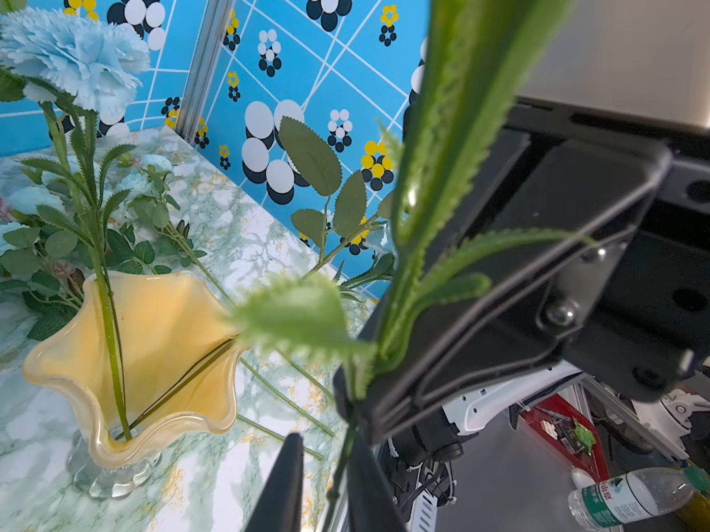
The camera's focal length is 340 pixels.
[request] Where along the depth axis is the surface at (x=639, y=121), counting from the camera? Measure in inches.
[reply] Depth: 3.7 in.
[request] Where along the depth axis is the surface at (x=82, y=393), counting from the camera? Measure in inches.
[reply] Depth: 7.8 in.
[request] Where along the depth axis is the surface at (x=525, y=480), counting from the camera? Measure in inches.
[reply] Depth: 29.1 in.
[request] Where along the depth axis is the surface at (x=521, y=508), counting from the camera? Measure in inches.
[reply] Depth: 27.0 in.
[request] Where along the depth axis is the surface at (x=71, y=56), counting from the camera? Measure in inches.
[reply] Depth: 6.4 in.
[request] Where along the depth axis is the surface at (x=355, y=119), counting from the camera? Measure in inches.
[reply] Depth: 28.5 in.
